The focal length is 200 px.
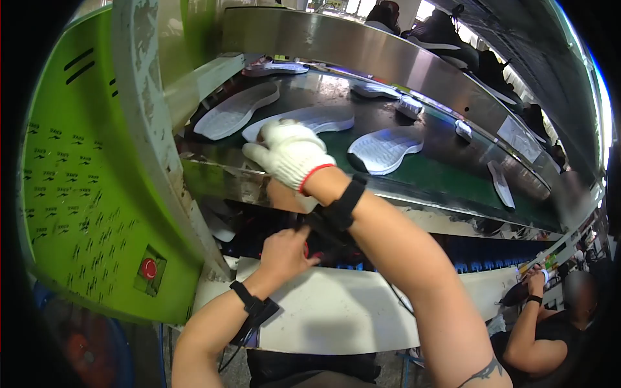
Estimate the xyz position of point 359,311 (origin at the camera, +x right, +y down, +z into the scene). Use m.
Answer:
(0.106, 0.334, 0.471)

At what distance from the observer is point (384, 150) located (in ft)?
1.365

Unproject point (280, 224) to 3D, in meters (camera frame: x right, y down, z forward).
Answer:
(-0.120, 0.099, 0.573)

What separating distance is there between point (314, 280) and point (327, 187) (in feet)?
1.188

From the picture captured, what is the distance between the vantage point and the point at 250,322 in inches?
12.37

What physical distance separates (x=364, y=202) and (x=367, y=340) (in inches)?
17.42

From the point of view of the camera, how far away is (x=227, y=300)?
0.280 meters

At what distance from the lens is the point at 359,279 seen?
0.527 meters

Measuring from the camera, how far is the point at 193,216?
0.735 feet

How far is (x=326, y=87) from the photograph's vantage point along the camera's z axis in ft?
2.025

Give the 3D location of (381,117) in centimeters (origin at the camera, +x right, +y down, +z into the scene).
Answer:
(18.2, -22.2, 55.0)

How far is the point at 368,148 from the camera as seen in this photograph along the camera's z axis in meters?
0.408

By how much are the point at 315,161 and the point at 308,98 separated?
35.7 cm

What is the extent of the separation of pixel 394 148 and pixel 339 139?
0.130 metres

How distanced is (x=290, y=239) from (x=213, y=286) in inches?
10.97

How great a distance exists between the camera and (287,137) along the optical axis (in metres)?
0.253

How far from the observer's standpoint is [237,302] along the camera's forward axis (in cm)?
28.2

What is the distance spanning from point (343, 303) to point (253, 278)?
0.278 meters
